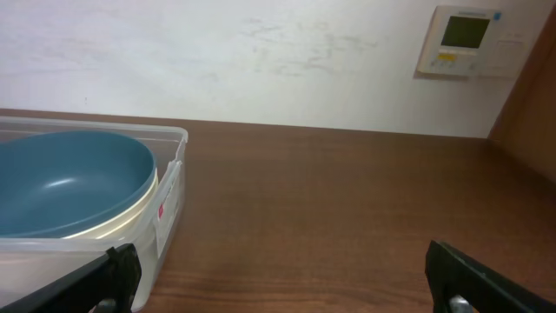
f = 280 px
In the wrist camera view, aligning the jaws with the container at <37, 260> takes a move of 16.3 cm left and 7.4 cm down.
Only counting the approach direction, the container at <37, 260> is forward of the fingertip plane by 7.1 cm.
